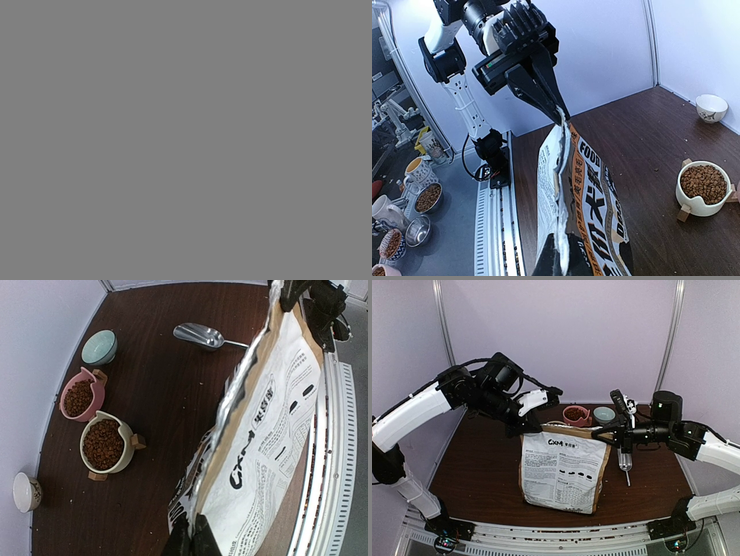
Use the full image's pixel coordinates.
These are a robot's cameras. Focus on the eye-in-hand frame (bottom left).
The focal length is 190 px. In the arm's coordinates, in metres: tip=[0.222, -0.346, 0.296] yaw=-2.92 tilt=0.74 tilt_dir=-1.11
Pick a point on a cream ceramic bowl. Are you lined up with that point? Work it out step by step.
Cream ceramic bowl: pixel (127, 445)
Spot straight below the gripper: (191, 524)
Error right in the picture ≈ -0.178 m
Error up in the picture ≈ 0.090 m
Picture right, in the arm's axes = (cos(yaw), sin(yaw)) = (cos(-2.92), sin(-2.92)) = (-0.976, -0.220)
Picture up, in the arm's axes = (-sin(yaw), cos(yaw)) = (0.220, -0.976)
Move = error right × picture right + error up × picture up = -0.178 × (-0.976, -0.220) + 0.090 × (0.220, -0.976) = (0.194, -0.049) m
Target = tip + move = (0.222, -0.346) + (0.194, -0.049) = (0.416, -0.395) m
Distance to move = √(0.194² + (-0.049)²) = 0.200 m
Lined up (within 0.02 m)? 0.200 ≥ 0.02, so no
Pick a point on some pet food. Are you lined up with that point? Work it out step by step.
Pet food: pixel (102, 445)
Spot straight below the gripper: (191, 524)
Error right in the picture ≈ -0.232 m
Error up in the picture ≈ 0.088 m
Picture right, in the arm's axes = (cos(yaw), sin(yaw)) = (cos(-2.92), sin(-2.92)) = (-0.976, -0.220)
Picture up, in the arm's axes = (-sin(yaw), cos(yaw)) = (0.220, -0.976)
Move = error right × picture right + error up × picture up = -0.232 × (-0.976, -0.220) + 0.088 × (0.220, -0.976) = (0.246, -0.035) m
Target = tip + move = (0.222, -0.346) + (0.246, -0.035) = (0.468, -0.381) m
Distance to move = √(0.246² + (-0.035)²) = 0.248 m
Lined up (within 0.02 m)? 0.248 ≥ 0.02, so no
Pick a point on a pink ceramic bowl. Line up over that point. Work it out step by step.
Pink ceramic bowl: pixel (87, 414)
Spot straight below the gripper: (191, 524)
Error right in the picture ≈ -0.304 m
Error up in the picture ≈ 0.166 m
Picture right, in the arm's axes = (cos(yaw), sin(yaw)) = (cos(-2.92), sin(-2.92)) = (-0.976, -0.220)
Picture up, in the arm's axes = (-sin(yaw), cos(yaw)) = (0.220, -0.976)
Move = error right × picture right + error up × picture up = -0.304 × (-0.976, -0.220) + 0.166 × (0.220, -0.976) = (0.333, -0.095) m
Target = tip + move = (0.222, -0.346) + (0.333, -0.095) = (0.555, -0.441) m
Distance to move = √(0.333² + (-0.095)²) = 0.346 m
Already lined up (within 0.02 m)? 0.346 ≥ 0.02, so no
